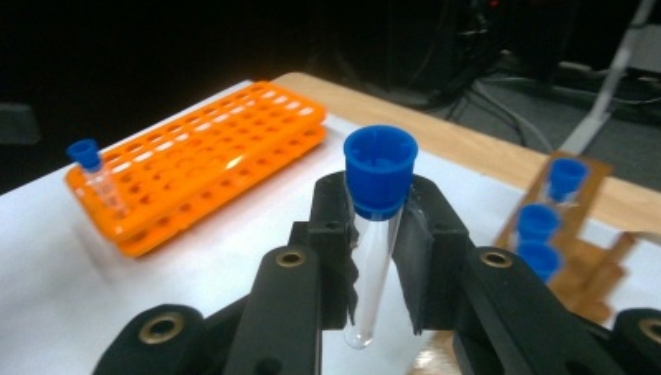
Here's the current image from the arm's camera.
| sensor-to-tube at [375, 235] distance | 0.077m. |
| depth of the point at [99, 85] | 0.837m. |
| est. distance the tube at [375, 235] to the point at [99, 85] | 0.968m. |
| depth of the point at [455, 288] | 0.075m. |
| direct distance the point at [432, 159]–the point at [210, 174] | 0.226m. |
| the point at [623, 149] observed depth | 1.318m. |
